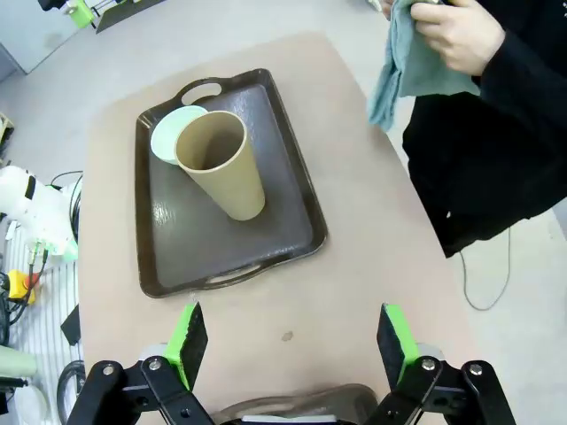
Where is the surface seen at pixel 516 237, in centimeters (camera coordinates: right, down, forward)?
(103.6, 7.8, 120.1)

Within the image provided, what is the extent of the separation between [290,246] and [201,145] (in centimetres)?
18.4

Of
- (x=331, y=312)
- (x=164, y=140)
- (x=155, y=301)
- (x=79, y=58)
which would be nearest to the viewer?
(x=331, y=312)

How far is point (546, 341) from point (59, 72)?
435.2 centimetres

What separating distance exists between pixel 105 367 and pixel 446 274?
0.423 meters

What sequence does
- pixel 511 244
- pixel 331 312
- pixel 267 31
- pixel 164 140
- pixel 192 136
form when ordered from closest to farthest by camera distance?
pixel 192 136 → pixel 331 312 → pixel 164 140 → pixel 511 244 → pixel 267 31

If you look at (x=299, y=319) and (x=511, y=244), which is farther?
(x=511, y=244)

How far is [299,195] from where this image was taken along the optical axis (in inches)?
19.01

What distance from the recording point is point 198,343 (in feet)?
0.410

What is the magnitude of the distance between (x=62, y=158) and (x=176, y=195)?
2.083 m

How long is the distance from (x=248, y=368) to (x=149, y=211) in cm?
30.5

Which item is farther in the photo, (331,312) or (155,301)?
(155,301)

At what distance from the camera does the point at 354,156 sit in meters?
0.498

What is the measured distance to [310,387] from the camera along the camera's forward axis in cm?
37.5

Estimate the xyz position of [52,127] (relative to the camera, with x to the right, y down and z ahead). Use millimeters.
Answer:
(-1989, -792, 2123)

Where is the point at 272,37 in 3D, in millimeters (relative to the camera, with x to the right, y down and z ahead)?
(-108, -1282, 2000)

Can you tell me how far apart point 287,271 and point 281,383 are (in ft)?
0.507

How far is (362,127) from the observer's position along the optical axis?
0.519 meters

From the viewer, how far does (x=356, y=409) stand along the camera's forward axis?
1.149 feet

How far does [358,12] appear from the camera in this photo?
1.996 metres

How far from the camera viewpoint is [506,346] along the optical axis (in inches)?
40.98

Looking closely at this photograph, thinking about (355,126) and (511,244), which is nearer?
(355,126)

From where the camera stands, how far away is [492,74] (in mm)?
252
